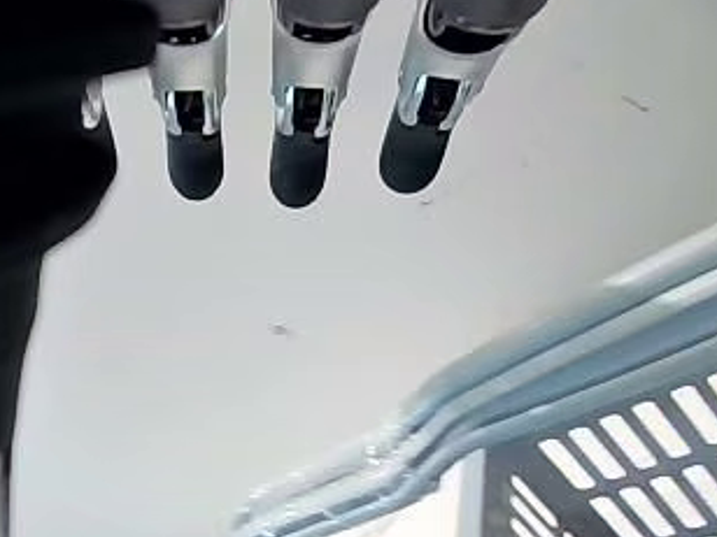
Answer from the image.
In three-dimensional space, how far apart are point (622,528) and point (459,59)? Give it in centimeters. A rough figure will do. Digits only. 23
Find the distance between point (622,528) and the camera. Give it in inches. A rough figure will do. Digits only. 13
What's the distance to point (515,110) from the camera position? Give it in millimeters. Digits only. 659
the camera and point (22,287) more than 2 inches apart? yes
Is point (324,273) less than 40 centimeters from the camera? no
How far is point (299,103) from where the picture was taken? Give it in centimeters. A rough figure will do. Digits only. 19
